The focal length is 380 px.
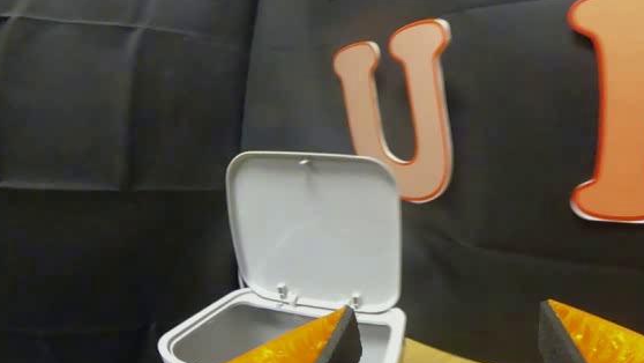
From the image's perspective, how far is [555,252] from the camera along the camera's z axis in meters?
0.38

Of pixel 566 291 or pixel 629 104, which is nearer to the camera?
pixel 629 104

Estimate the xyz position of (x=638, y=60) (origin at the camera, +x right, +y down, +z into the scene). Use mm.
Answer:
(325, -143, 262)

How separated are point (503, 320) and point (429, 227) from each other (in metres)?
0.20

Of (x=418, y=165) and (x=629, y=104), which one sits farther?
(x=418, y=165)

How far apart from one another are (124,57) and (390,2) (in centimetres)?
61.9

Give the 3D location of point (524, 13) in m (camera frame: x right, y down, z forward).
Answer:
(0.243, -0.242, 0.367)

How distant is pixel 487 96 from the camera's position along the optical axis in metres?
0.43

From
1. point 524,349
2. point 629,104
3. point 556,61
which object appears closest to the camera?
point 629,104

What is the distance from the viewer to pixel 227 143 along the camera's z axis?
2.969 feet

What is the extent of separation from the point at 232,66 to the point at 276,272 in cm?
68.1

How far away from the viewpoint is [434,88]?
466 mm

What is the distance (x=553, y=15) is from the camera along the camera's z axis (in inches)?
13.26

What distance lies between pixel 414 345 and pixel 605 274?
42.6cm

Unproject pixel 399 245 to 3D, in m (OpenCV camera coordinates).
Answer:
(0.074, 0.072, 0.353)

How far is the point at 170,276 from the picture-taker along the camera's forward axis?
2.881ft

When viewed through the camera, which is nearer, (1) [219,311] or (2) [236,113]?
(1) [219,311]

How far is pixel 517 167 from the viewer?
411 mm

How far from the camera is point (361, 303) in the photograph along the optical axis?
37.8 centimetres

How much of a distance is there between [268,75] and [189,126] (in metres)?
0.24

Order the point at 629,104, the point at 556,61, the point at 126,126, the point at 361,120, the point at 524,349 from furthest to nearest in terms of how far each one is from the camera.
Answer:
the point at 126,126 > the point at 361,120 > the point at 524,349 > the point at 556,61 > the point at 629,104

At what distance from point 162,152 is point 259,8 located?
1.562ft

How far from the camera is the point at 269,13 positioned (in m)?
0.84
